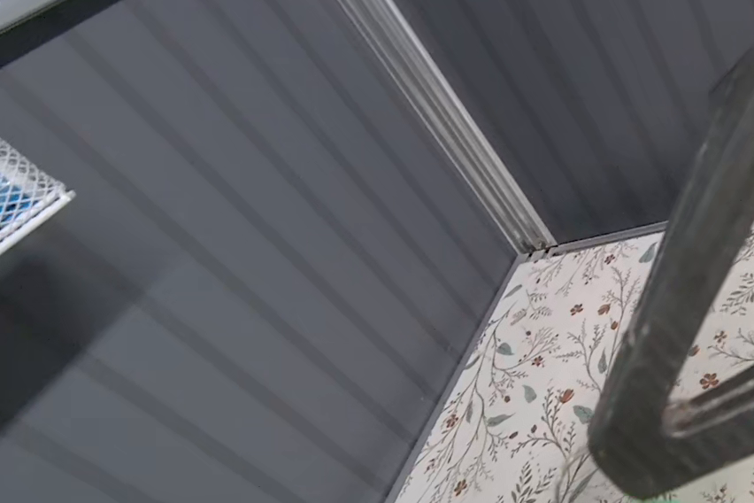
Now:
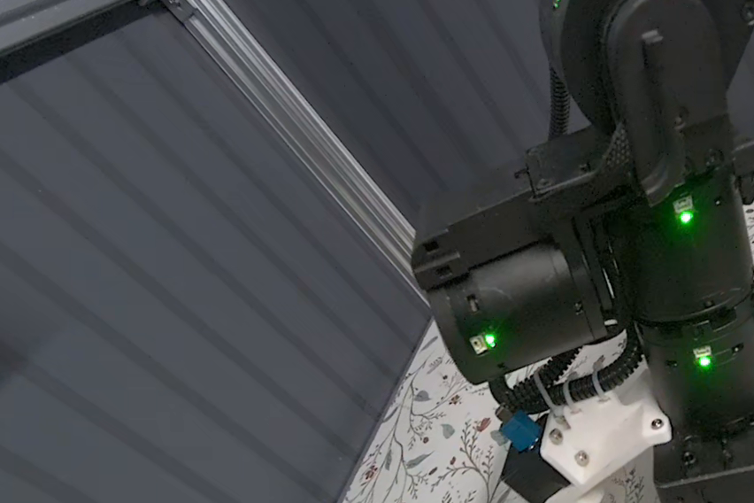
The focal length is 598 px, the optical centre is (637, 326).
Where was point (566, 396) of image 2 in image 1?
moved
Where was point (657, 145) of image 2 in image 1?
moved
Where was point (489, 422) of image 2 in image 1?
[573, 395]
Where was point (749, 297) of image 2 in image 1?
moved
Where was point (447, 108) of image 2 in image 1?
[553, 48]
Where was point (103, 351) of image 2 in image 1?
[211, 284]
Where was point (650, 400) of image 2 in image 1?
moved
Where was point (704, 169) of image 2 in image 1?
moved
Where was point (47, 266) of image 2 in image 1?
[160, 196]
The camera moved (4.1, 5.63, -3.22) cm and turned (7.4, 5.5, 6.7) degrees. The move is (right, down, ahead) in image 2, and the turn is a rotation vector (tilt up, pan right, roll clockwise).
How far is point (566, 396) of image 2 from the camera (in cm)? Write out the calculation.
Match in image 1: it moved, so can't triangulate
Estimated depth ≈ 27.3 cm
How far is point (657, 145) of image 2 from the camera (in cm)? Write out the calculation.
Match in image 1: it moved, so can't triangulate
Estimated depth ≈ 18.6 cm
